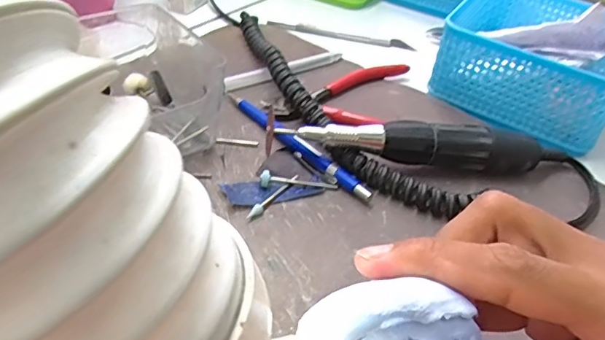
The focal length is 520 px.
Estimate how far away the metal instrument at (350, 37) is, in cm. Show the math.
Edge pixels: (266, 23), (410, 46)
True size ≈ 13.2 cm
Size in pixels = √((410 − 266)² + (46 − 23)²) = 146 px
Depth = focal length × true size ÷ size in pixels = 520 × 13.2 ÷ 146 = 47.0 cm
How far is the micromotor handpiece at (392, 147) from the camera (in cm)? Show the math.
Edge pixels: (276, 128), (542, 154)
True size ≈ 17.0 cm
Size in pixels = √((542 − 276)² + (154 − 128)²) = 267 px
Depth = focal length × true size ÷ size in pixels = 520 × 17.0 ÷ 267 = 33.1 cm
